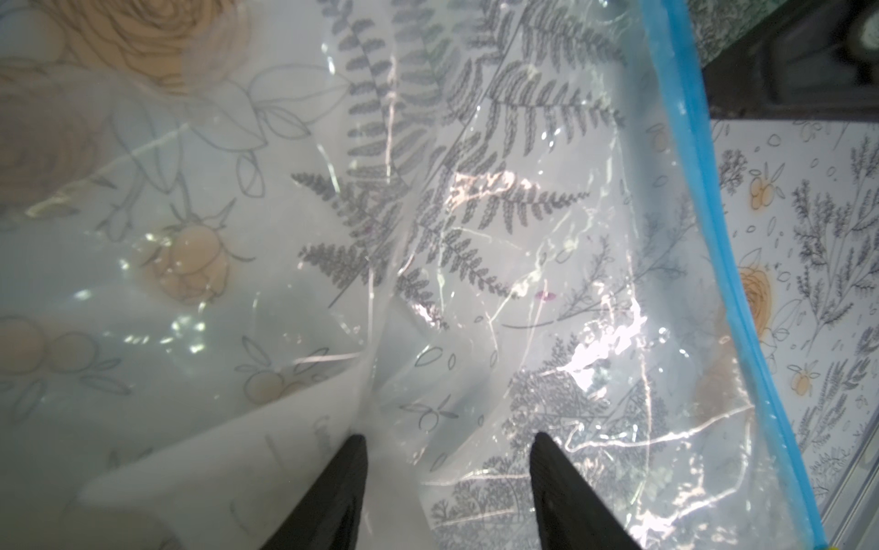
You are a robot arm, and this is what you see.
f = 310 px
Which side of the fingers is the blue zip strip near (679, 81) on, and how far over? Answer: 9 cm to the right to line up with the blue zip strip near (679, 81).
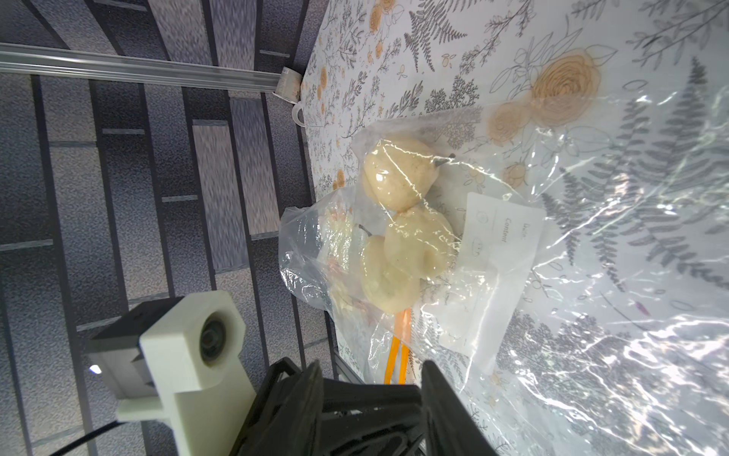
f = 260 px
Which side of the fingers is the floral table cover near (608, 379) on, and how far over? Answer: 15 cm to the right to line up with the floral table cover near (608, 379).
